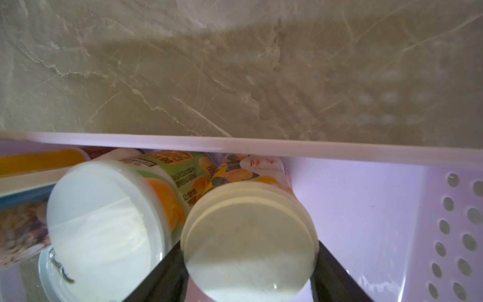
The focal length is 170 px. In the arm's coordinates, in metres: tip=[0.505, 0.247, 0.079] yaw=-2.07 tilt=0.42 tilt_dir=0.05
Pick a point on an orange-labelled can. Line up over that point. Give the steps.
Orange-labelled can: pixel (248, 230)
Spot straight below the gripper: (246, 248)
Gap right in the image ≈ 0.006 m
Gap up in the image ≈ 0.023 m
Image right, in the arm's axes = (cos(yaw), sin(yaw)) = (cos(-2.07), sin(-2.07)) = (-0.479, -0.878)
Image up, in the arm's axes = (-sin(yaw), cos(yaw)) = (0.878, -0.479)
Move = gap right × image right + gap up × image up = 0.006 × (-0.479, -0.878) + 0.023 × (0.878, -0.479) = (0.017, -0.016) m
Goal = tip + move = (0.505, 0.247) + (0.017, -0.016) = (0.522, 0.231) m
Length of the move = √(0.017² + (-0.016)²) = 0.023 m
Lined up before moving (within 0.02 m)? 0.023 ≥ 0.02, so no
